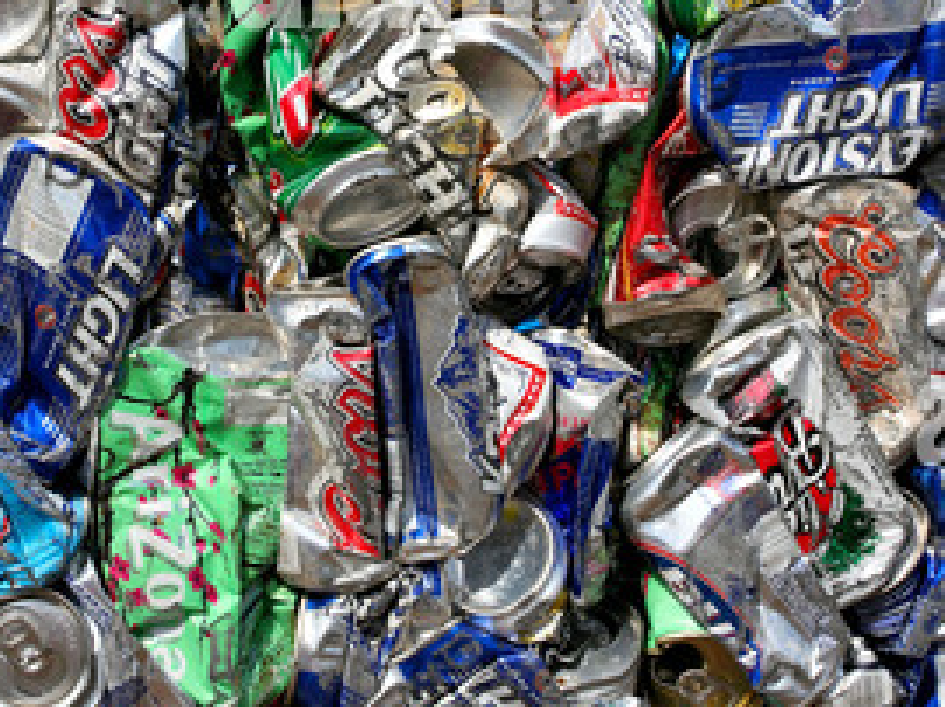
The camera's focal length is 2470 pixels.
1. How wide is the can lid seen at (512,572) where the fingers would close on it? No need to be exact.
Roughly 5 cm.
